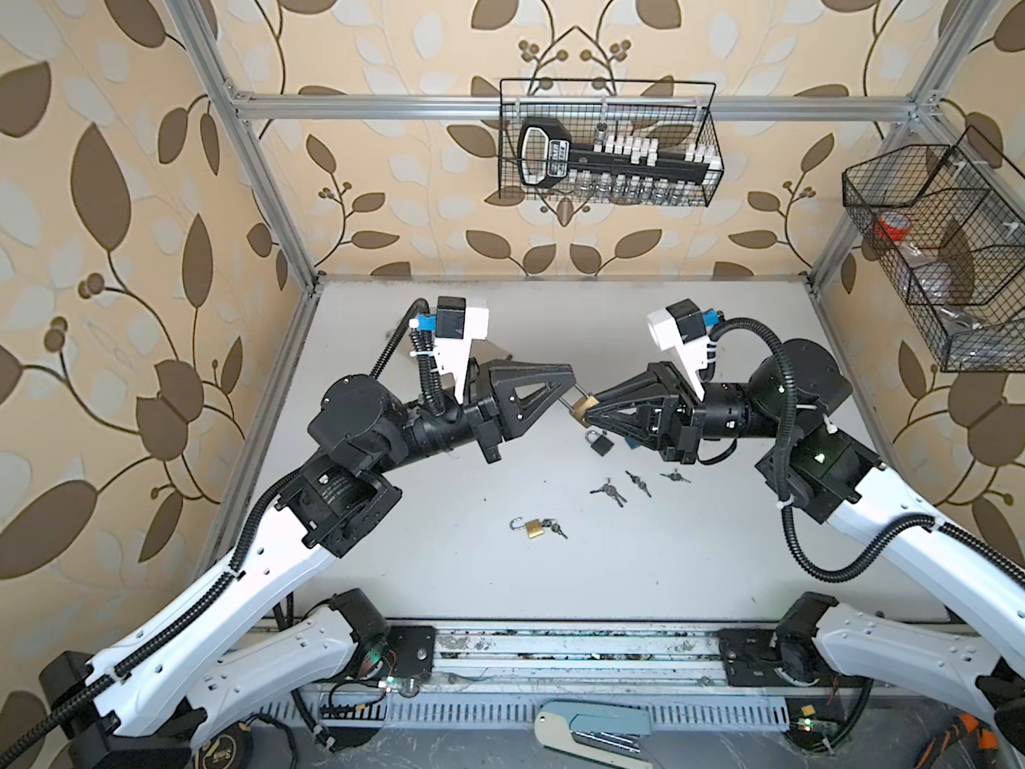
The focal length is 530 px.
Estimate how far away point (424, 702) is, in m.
0.723
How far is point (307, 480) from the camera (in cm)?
48.6
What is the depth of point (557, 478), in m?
0.923
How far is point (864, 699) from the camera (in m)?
0.709
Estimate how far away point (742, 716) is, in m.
0.710
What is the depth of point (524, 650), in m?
0.762
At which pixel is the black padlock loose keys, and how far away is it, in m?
(608, 487), 0.909 m
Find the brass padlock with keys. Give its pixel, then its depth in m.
(533, 529), 0.862 m
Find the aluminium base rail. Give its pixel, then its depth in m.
(489, 676), 0.739 m
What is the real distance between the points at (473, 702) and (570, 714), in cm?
13.6
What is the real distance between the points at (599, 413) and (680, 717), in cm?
48.7
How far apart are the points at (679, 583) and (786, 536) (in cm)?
38.2
